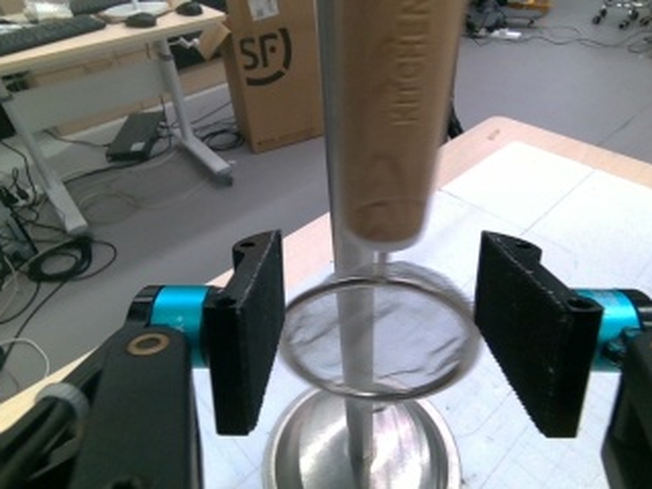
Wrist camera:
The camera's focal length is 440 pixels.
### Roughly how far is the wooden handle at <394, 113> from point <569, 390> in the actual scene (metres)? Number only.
0.070

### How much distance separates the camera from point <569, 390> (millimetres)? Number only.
74

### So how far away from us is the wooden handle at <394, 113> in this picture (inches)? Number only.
4.2

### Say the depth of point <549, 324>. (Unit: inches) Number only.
2.9

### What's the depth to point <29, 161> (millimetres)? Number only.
1855

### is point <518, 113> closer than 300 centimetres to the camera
Yes

